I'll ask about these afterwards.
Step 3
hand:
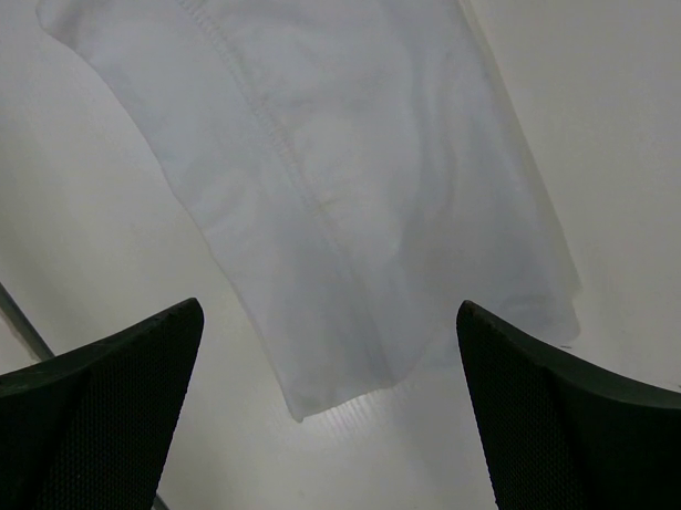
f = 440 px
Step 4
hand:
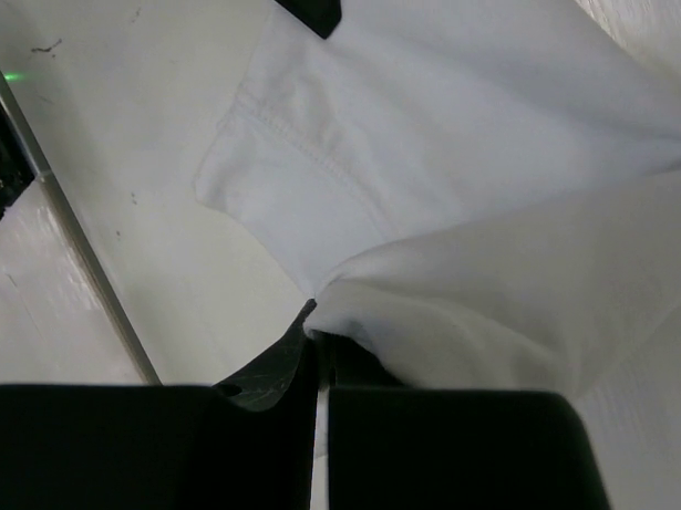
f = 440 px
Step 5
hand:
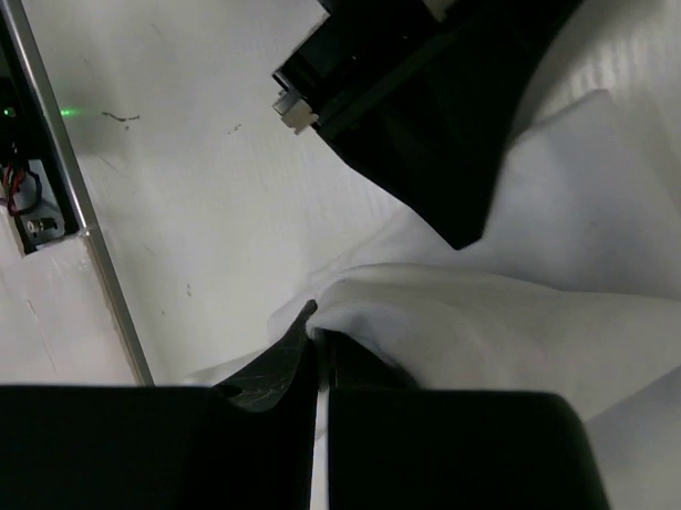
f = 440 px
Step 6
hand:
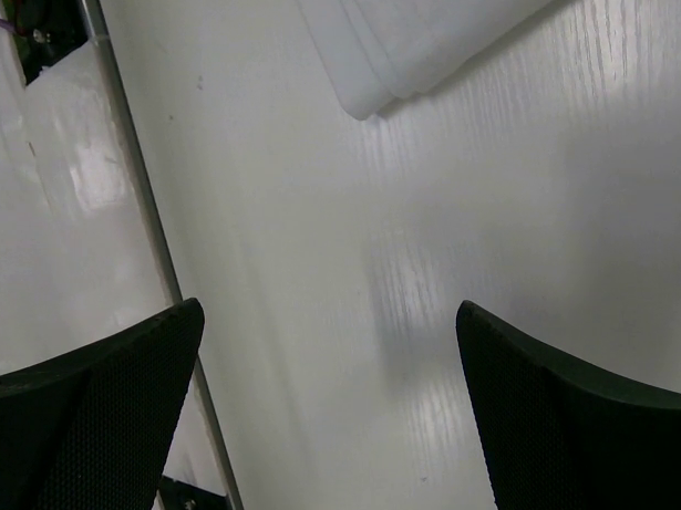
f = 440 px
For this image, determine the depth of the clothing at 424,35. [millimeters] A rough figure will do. 189 mm
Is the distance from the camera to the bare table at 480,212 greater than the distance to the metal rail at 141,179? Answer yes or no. No
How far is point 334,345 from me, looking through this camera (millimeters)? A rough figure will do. 294 mm
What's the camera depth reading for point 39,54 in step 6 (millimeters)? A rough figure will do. 372 mm
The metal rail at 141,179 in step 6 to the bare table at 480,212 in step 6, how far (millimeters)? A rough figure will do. 275 mm
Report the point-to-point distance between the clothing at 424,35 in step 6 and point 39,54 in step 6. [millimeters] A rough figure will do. 357 mm
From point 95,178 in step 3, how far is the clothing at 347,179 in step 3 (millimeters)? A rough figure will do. 163 mm
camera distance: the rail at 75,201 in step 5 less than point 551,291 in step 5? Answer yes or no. No
